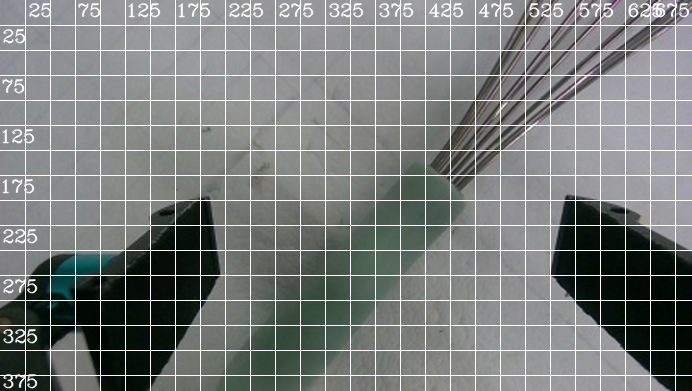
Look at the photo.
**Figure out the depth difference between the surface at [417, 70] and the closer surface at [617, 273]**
57 millimeters

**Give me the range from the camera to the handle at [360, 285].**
111 millimeters

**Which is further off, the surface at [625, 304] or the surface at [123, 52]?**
the surface at [123, 52]

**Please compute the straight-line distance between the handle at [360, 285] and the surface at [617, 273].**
65 millimeters

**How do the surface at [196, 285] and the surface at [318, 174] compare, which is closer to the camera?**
the surface at [196, 285]

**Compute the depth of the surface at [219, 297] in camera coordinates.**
124 millimeters

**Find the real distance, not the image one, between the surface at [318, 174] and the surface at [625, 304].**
91 millimeters

